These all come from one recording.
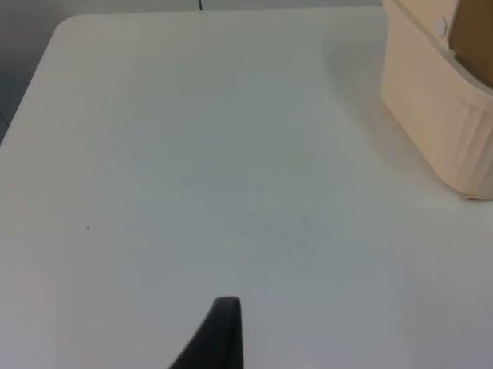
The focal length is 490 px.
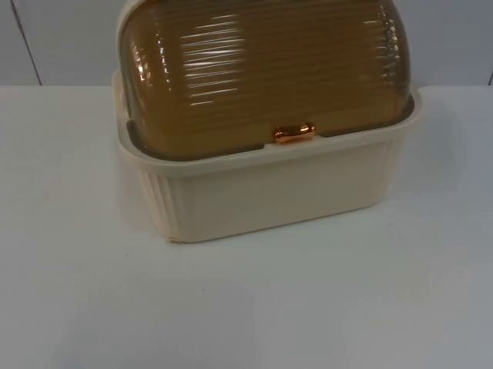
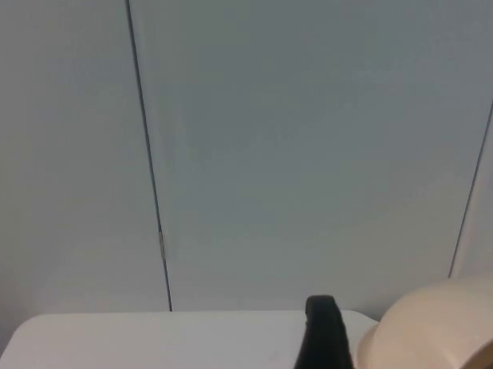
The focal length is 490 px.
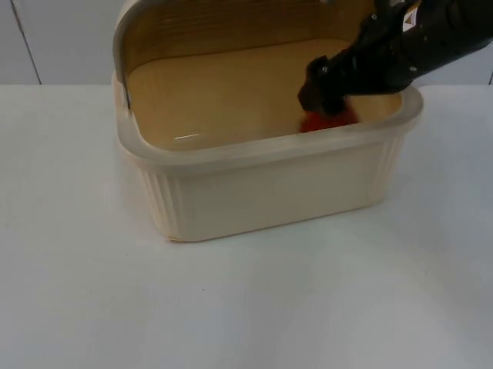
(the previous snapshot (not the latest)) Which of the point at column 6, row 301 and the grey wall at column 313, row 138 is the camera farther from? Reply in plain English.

Between the point at column 6, row 301 and the grey wall at column 313, row 138, the more distant from the lens is the point at column 6, row 301.

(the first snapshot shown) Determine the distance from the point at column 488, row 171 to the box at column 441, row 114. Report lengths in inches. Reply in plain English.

A straight line from the point at column 488, row 171 to the box at column 441, row 114 would be 3 inches long.

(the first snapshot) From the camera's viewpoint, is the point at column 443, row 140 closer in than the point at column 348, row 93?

Yep

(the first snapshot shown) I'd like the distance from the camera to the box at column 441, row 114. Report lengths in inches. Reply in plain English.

The camera depth at the box at column 441, row 114 is 18 inches.

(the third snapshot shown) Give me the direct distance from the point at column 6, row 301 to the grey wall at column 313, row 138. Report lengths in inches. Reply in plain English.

distance from the point at column 6, row 301 to the grey wall at column 313, row 138 is roughly 19 inches

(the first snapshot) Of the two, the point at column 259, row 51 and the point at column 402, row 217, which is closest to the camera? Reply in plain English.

The nearer to the camera, of the point at column 259, row 51 and the point at column 402, row 217, is the point at column 402, row 217.

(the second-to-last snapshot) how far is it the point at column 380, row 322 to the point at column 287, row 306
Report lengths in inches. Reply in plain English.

distance from the point at column 380, row 322 to the point at column 287, row 306 is roughly 10 inches

